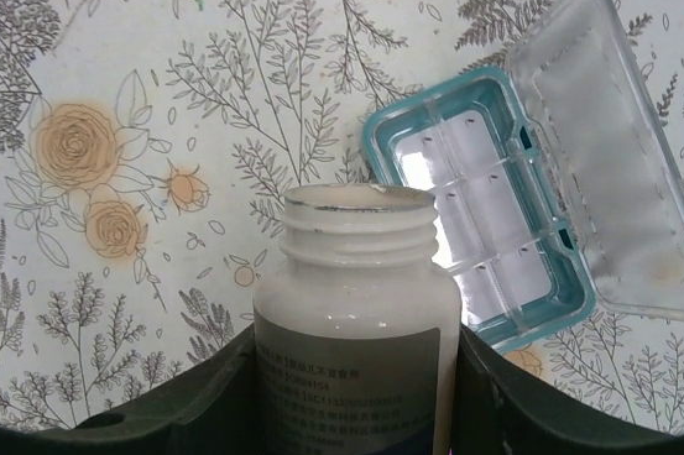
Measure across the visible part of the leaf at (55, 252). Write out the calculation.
Physical size ≈ 2.1 cm
Edge pixels: (38, 232), (67, 267)
Size in the image = √((67 − 38)² + (267 − 232)²) = 45 px
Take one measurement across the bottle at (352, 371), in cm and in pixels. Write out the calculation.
Physical size ≈ 4.5 cm
Edge pixels: (259, 371), (454, 371)
Size in the image = 454 − 259 = 195 px
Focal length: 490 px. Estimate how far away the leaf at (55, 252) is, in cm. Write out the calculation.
Depth = focal length × physical size ÷ size in the image = 490 × 2.1 ÷ 45 = 22.9 cm
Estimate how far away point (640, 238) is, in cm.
21.8
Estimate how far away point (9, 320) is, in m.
0.227
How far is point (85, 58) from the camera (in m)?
0.219
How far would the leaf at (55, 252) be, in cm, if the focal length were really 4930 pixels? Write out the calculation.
Depth = focal length × physical size ÷ size in the image = 4930 × 2.1 ÷ 45 = 230.1 cm
